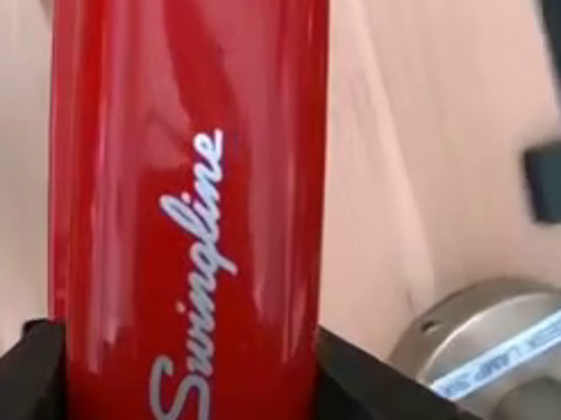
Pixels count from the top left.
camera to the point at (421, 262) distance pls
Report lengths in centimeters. Around 25.9 cm
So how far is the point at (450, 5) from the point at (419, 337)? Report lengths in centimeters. Around 10.7 cm
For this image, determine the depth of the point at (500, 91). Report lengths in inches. Around 10.3 in
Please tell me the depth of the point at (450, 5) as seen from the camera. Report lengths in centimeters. Around 25.3 cm
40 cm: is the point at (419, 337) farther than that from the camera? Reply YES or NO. NO
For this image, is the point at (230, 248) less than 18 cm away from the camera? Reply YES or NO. YES
